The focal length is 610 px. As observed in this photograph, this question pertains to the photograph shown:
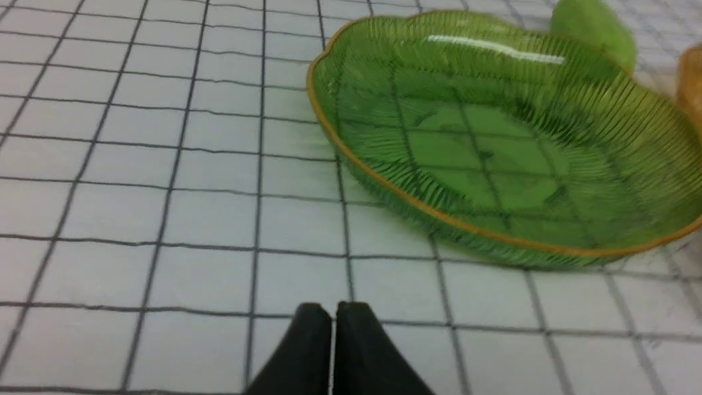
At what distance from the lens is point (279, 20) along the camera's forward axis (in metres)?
0.50

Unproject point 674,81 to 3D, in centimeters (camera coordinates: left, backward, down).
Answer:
(-27.8, -54.0, -10.0)

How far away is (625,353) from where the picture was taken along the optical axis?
0.31 m

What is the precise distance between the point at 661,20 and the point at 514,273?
1.485 ft

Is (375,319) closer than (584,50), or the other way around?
(375,319)

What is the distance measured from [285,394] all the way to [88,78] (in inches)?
14.38

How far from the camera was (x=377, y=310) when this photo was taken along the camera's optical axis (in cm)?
29.3

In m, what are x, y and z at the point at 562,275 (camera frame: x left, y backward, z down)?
(-0.114, -0.336, 0.042)

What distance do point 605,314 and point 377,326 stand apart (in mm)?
258

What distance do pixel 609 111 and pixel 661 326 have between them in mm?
169

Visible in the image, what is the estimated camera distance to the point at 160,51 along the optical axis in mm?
432

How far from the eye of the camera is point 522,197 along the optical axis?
37.9 cm

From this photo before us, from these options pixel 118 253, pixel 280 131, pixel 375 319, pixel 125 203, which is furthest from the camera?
pixel 280 131

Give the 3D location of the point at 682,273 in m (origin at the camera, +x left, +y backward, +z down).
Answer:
(-0.189, -0.357, 0.044)

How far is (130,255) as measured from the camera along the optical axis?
0.944 feet

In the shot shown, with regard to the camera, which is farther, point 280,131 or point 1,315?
point 280,131

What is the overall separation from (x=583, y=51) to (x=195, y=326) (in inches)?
13.37

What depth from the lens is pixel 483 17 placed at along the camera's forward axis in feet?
1.52

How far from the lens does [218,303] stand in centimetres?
27.7

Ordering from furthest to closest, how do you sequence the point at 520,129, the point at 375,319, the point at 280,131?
the point at 520,129 > the point at 280,131 > the point at 375,319

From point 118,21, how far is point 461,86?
26.4 cm

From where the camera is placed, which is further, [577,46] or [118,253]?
[577,46]

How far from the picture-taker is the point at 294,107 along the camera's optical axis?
0.41 m
